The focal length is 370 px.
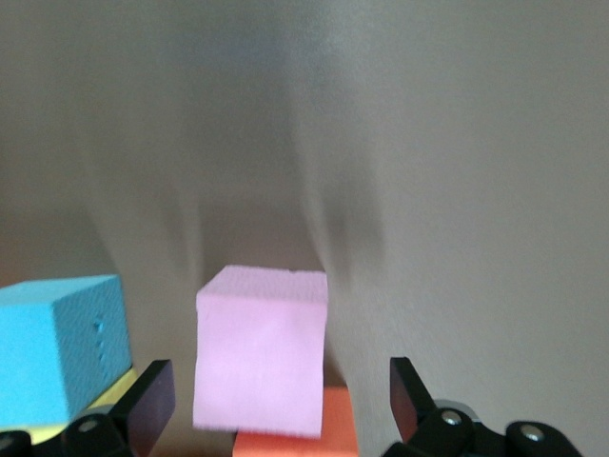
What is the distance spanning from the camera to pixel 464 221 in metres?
0.22

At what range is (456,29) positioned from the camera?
0.674ft

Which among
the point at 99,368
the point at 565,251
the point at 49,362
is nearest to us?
the point at 49,362

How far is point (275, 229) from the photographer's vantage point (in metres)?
0.22

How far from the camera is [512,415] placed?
8.92 inches

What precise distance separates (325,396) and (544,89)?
8.60 inches

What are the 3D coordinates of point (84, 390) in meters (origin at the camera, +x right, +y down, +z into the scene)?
(-0.111, 0.080, 0.182)

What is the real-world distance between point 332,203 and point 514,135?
0.365ft

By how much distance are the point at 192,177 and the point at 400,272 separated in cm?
13.6

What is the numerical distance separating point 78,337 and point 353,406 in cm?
16.1

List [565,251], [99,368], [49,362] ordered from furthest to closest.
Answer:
1. [565,251]
2. [99,368]
3. [49,362]

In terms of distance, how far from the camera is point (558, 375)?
22.4 centimetres

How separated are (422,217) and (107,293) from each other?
0.19 meters

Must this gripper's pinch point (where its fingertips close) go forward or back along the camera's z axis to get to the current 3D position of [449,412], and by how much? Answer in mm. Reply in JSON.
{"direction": "back", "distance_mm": 59}

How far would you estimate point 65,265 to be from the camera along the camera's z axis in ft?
0.74

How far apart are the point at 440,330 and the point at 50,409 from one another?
0.684 feet

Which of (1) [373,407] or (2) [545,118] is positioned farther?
(1) [373,407]

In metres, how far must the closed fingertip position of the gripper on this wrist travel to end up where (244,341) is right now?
0.02

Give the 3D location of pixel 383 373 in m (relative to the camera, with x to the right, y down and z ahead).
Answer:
(0.047, 0.089, 0.226)

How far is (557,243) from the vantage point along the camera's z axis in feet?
0.71

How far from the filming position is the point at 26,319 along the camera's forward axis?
0.17 meters

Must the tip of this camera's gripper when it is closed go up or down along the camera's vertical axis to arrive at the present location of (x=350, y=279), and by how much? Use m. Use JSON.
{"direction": "up", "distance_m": 0.030}

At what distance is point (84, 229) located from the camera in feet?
0.73

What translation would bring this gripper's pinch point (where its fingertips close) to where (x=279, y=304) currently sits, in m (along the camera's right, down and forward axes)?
(-0.002, -0.026, 0.002)

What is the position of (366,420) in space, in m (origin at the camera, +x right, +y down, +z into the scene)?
(0.038, 0.119, 0.230)

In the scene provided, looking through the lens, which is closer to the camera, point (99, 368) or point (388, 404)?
point (99, 368)

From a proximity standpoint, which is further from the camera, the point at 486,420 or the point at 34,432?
the point at 486,420
